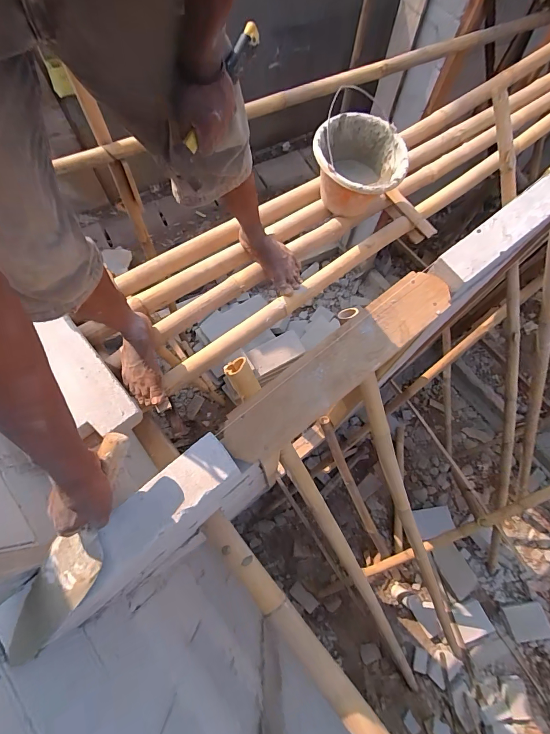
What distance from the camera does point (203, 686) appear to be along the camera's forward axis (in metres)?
0.94

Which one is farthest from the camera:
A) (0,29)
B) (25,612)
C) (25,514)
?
(25,514)

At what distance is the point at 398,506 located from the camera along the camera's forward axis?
1457 millimetres

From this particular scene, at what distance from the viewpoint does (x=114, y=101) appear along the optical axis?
49.7 centimetres

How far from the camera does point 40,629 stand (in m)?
0.46

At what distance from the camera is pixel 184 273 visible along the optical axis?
41.41 inches

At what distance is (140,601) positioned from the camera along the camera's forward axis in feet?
3.02

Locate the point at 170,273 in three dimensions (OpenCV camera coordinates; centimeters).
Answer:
(-31.0, -27.8, 106.4)

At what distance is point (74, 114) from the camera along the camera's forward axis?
4.305 feet

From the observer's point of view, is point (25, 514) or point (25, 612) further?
point (25, 514)

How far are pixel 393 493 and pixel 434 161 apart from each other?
128.0 cm

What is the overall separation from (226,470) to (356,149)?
1059 millimetres

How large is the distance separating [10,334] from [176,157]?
14.68 inches

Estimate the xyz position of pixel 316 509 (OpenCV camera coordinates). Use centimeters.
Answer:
(13.6, 46.8, 117.5)

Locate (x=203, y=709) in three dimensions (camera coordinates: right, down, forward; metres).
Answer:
(-0.172, 0.819, 0.856)

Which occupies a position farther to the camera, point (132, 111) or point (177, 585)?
point (177, 585)

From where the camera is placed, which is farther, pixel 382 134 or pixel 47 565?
pixel 382 134

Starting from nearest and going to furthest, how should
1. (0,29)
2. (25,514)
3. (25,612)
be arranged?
(0,29)
(25,612)
(25,514)

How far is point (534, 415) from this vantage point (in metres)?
2.25

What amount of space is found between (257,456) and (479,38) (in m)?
2.49

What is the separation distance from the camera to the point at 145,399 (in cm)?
88.6

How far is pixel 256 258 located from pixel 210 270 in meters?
0.15

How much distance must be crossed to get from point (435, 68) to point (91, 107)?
2042 mm
